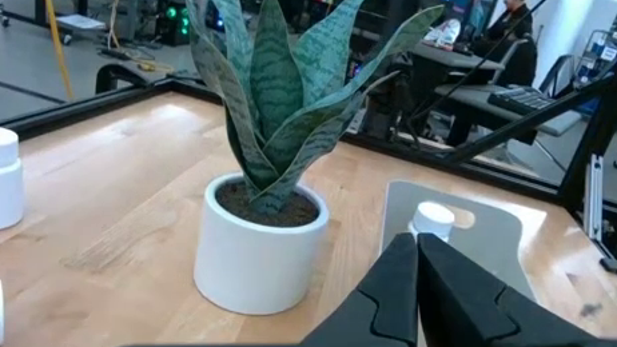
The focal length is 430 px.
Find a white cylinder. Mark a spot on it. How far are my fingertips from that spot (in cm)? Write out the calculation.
Where the fingertips would meet: at (412, 247), depth ≈ 11.0 cm
White cylinder: at (254, 266), depth ≈ 30.4 cm
Forward = object depth - fingertip depth = 30.4 - 11.0 = 19.4 cm
Right of the fingertips ≈ -9.3 cm
Down from the fingertips ≈ 4.8 cm
Distance = √(forward² + right² + down²) = √(19.4² + (-9.3)² + 4.8²) = 22.0 cm
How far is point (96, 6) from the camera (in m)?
3.627
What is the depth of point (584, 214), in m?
0.706
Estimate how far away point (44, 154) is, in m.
0.442
